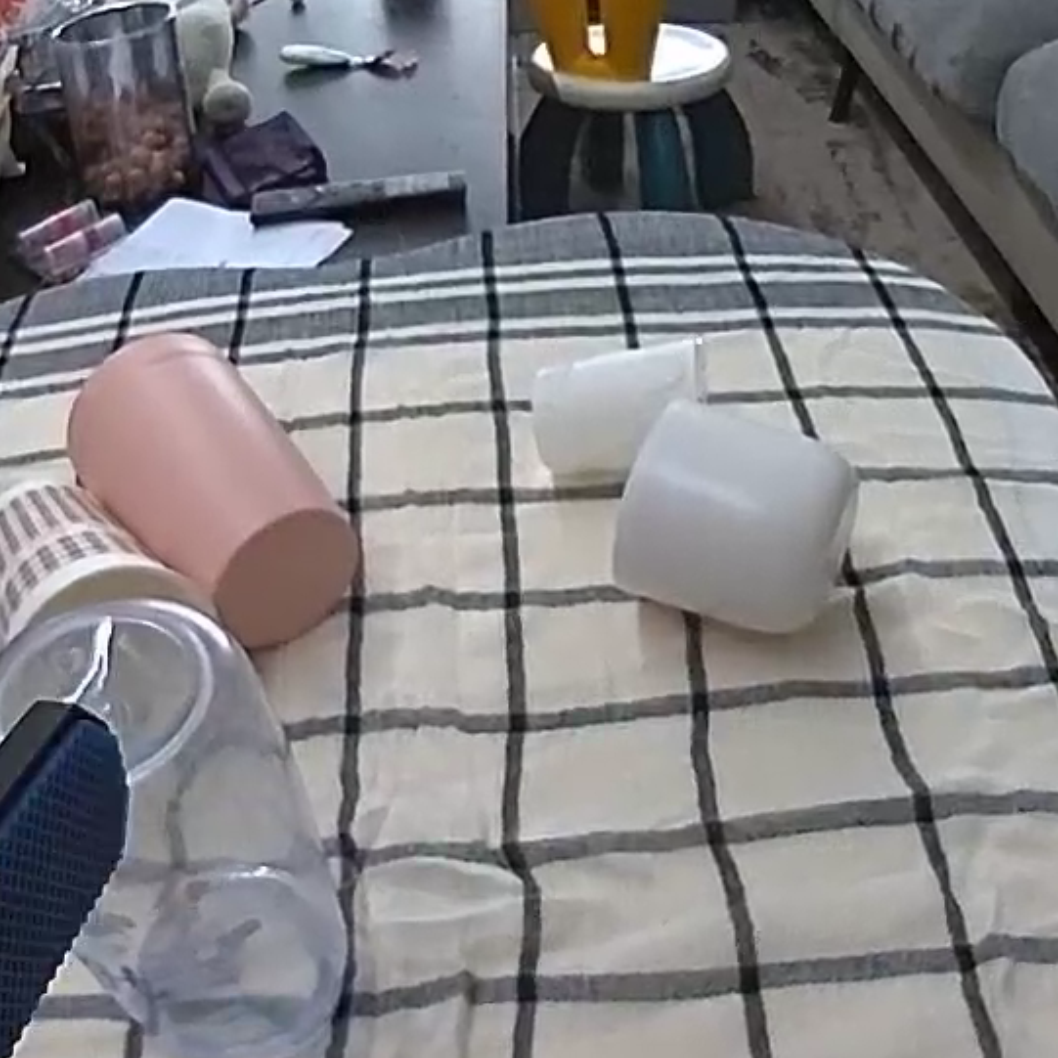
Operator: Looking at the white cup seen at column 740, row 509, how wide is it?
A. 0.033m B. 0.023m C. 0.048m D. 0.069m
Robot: D.
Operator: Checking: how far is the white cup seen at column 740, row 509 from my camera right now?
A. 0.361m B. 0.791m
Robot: A.
